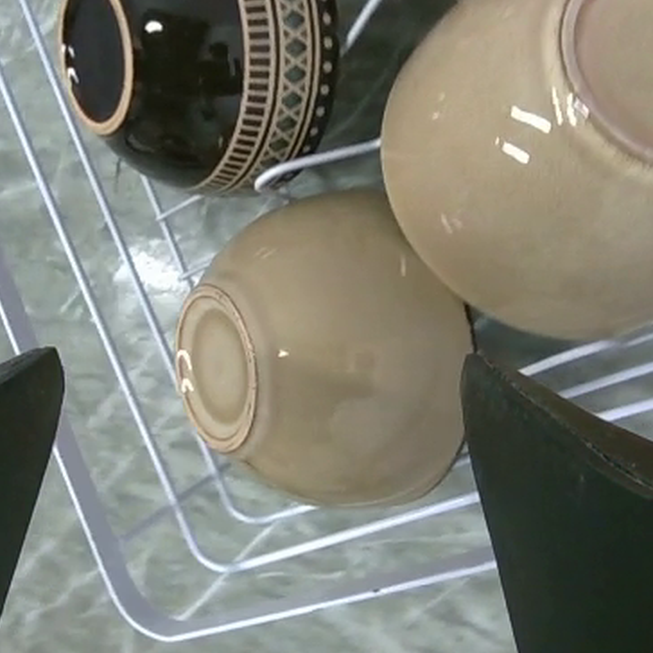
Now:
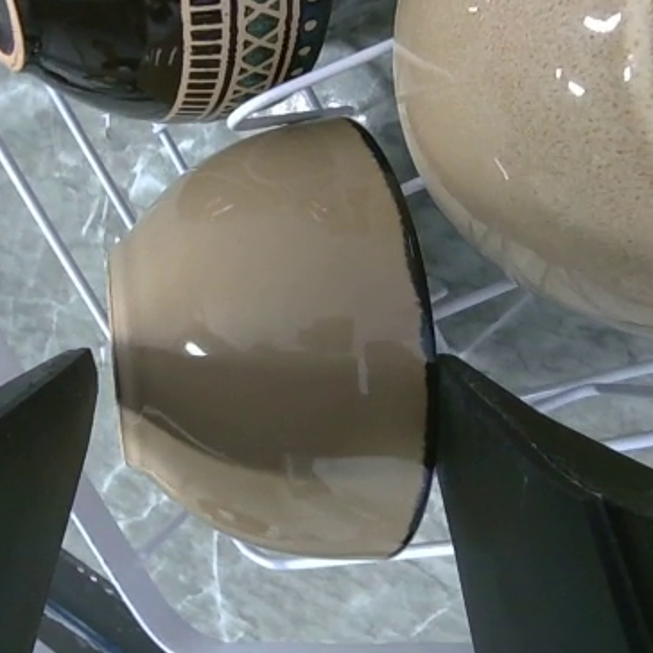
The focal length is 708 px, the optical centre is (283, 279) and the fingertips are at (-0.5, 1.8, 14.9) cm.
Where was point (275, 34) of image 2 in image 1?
[292, 132]
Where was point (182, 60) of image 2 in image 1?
[231, 137]
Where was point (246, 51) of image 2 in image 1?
[272, 139]
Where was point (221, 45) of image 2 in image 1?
[259, 132]
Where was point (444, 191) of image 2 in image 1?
[415, 240]
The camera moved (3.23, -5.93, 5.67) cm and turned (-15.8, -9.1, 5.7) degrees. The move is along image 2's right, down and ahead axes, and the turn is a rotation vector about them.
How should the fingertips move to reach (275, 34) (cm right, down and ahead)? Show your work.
Same point in image 1: (292, 132)
Lens distortion: small
With the camera's turn undone = (292, 132) rotated by (15.8, 9.1, -5.7) degrees = (386, -100)
Disparity in y = -100 − 34 = -134 px
Pixels from centre = -100 − 279 = -379 px
Depth = (focal length × move down − pixels from centre × move ahead) / disparity = (708 × (-5.93) − (-379) × 5.67) / (-134) = (-4198.44 − (-2148.93)) / (-134) = -2049.51 / (-134) = 15.3 cm
Right of the camera = (x − centre x) × depth / focal length = (275 − 283) × 15.3 / 708 = -0.2 cm
Down from the camera = (y − centre y) × depth / focal length = (34 − 279) × 15.3 / 708 = -5.3 cm
Offset = (right, down, depth) − fingertips = (-0.2, -5.3, 15.3) − (-0.5, 1.8, 14.9) = (0.3, -7.1, 0.4) cm
If I closed now, would that point be between the fingertips? no
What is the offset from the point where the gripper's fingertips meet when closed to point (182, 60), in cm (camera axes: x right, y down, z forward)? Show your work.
Same point in image 1: (231, 137)
Lens distortion: small
With the camera's turn undone = (231, 137) rotated by (15.8, 9.1, -5.7) degrees = (319, -83)
Disparity in y = -83 − 60 = -143 px
Pixels from centre = -83 − 279 = -362 px
Depth = (focal length × move down − pixels from centre × move ahead) / disparity = (708 × (-5.93) − (-362) × 5.67) / (-143) = (-4198.44 − (-2052.54)) / (-143) = -2145.9 / (-143) = 15.0 cm
Right of the camera = (x − centre x) × depth / focal length = (182 − 283) × 15.0 / 708 = -2.1 cm
Down from the camera = (y − centre y) × depth / focal length = (60 − 279) × 15.0 / 708 = -4.6 cm
Offset = (right, down, depth) − fingertips = (-2.1, -4.6, 15.0) − (-0.5, 1.8, 14.9) = (-1.6, -6.4, 0.1) cm
If I closed now, would that point be between the fingertips? no
